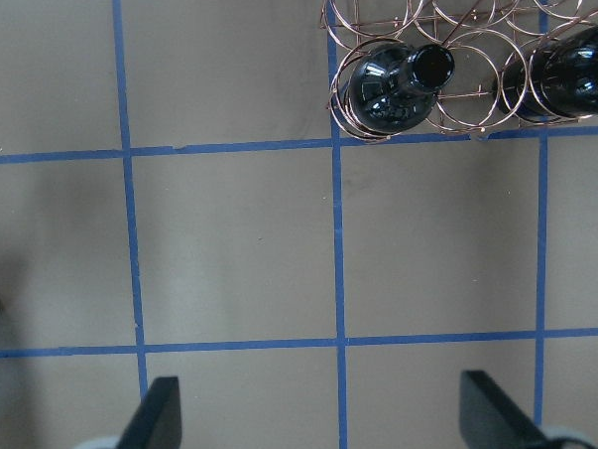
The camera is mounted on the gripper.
For a straight-on approach to the bottle at x=381, y=103, shift the end effector 6.3 cm right and 12.5 cm up.
Along the tool axis, the bottle at x=381, y=103 sits beyond the tool tip by 20.7 cm.
